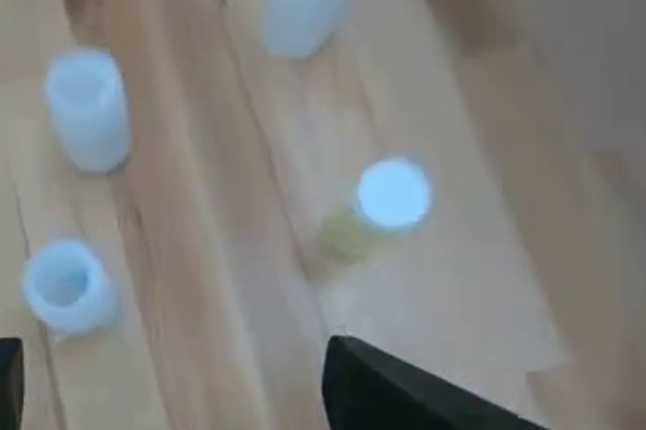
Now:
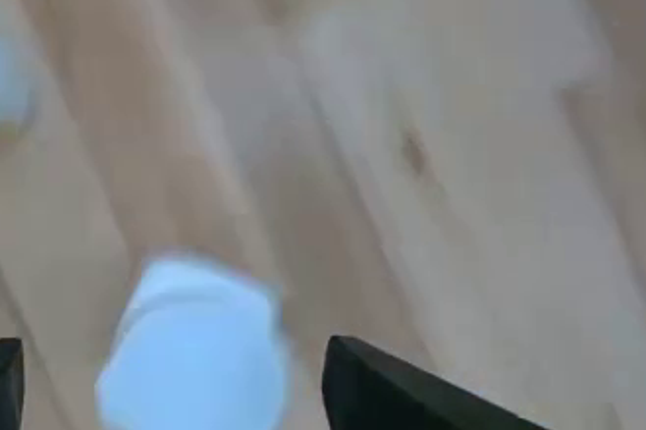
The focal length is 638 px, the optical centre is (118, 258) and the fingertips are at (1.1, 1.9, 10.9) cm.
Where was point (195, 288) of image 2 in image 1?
out of view
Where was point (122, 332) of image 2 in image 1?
out of view
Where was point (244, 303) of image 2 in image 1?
out of view
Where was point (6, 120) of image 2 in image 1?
[99, 326]
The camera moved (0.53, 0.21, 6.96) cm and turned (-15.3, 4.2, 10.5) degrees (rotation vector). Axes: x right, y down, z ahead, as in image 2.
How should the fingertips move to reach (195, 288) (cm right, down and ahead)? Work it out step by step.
Same point in image 1: out of view, so can't triangulate
Depth ≈ 15.1 cm
Right of the camera = (x − centre x) × depth ÷ focal length = (195 − 118) × 15.1 ÷ 638 = 1.8 cm
Down from the camera = (y − centre y) × depth ÷ focal length = (288 − 258) × 15.1 ÷ 638 = 0.7 cm
From the fingertips = (right, down, depth) − fingertips = (1.8, 0.7, 15.1) − (1.1, 1.9, 10.9) = (0.7, -1.2, 4.2) cm
Would closing now pinch that exact spot? no
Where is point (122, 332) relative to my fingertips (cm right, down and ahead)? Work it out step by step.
Same point in image 1: out of view, so can't triangulate
Depth ≈ 15.5 cm
Right of the camera = (x − centre x) × depth ÷ focal length = (122 − 118) × 15.5 ÷ 638 = 0.1 cm
Down from the camera = (y − centre y) × depth ÷ focal length = (332 − 258) × 15.5 ÷ 638 = 1.8 cm
From the fingertips = (right, down, depth) − fingertips = (0.1, 1.8, 15.5) − (1.1, 1.9, 10.9) = (-1.0, -0.1, 4.6) cm
Would closing now pinch that exact spot? no
